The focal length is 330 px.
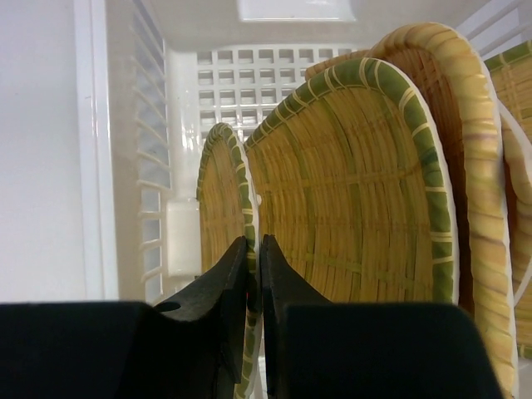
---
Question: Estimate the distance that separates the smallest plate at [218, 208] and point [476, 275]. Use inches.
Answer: Around 6.4 inches

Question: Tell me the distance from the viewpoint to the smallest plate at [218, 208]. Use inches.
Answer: Around 9.1 inches

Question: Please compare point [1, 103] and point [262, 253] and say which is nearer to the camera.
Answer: Point [262, 253]

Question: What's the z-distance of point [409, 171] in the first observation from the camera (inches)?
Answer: Around 5.5 inches

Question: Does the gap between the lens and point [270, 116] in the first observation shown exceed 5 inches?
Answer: Yes

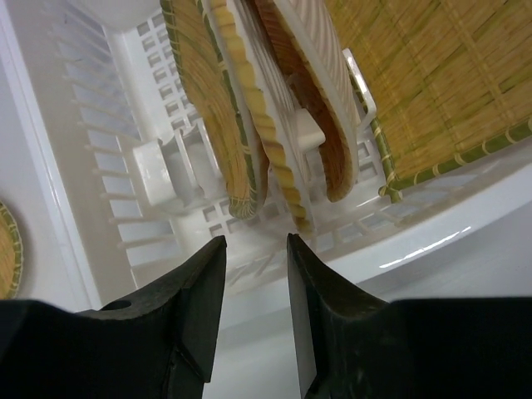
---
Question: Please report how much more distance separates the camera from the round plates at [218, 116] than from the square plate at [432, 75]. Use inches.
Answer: Around 2.7 inches

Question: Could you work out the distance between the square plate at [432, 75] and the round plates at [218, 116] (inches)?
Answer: Around 6.6 inches

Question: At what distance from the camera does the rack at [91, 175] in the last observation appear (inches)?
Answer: Around 9.5 inches

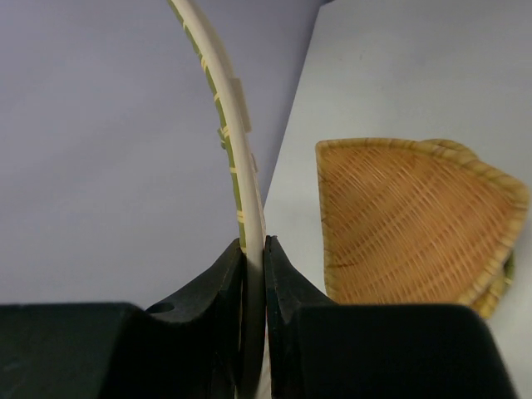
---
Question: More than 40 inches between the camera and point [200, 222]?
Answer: No

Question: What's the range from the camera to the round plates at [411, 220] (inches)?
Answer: Around 13.8 inches

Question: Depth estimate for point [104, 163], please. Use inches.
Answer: Around 24.1 inches

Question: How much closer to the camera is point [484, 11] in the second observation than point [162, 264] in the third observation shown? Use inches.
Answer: 21.1 inches

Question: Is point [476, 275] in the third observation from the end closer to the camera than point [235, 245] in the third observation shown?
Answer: Yes

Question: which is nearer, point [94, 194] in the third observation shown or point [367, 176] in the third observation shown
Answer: Point [367, 176] in the third observation shown

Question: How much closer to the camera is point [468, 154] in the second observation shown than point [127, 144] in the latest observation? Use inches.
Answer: 16.5 inches

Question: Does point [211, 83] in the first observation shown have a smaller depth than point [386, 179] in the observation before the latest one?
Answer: No

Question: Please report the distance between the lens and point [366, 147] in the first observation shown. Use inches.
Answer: Around 6.8 inches

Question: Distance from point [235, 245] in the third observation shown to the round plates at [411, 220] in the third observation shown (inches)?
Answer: Around 10.9 inches

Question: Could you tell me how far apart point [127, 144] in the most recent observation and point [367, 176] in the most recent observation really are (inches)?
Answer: Around 18.0 inches

